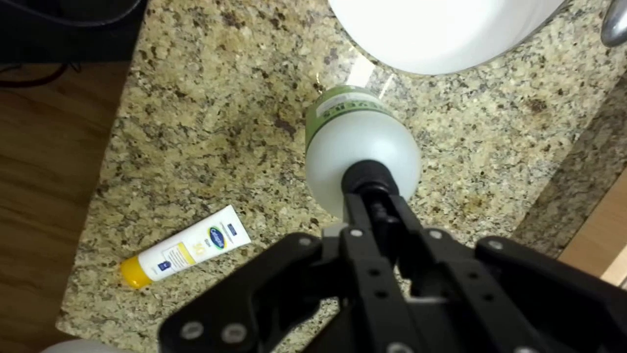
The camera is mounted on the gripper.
Q1. Moving sideways, through which edge could the white toothpaste tube leave the frame only after the longer trip: left or right?
A1. right

Q2. Seen from the reverse side of a transparent slide of this photo, which side of the white toothpaste tube is the bottle at (353, 131) on: left or right?
A2. left

Q3. If a function returns true when its first argument is farther from the camera, does `check(the bottle at (353, 131), the white toothpaste tube)` return true?
A3. no

Q4. If a second camera were placed far out along the first camera's view direction, facing back at it, which object would it see as more distant, the white toothpaste tube or the bottle at (353, 131)?
A4. the bottle

